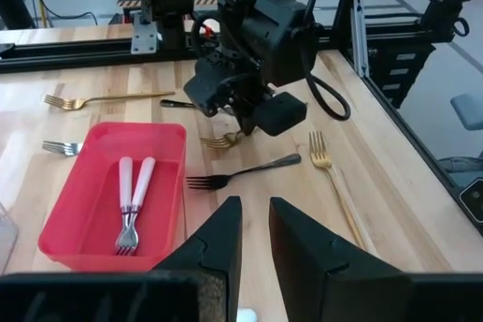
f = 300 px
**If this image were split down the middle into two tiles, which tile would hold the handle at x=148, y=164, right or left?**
Left

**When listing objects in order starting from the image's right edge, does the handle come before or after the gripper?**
After

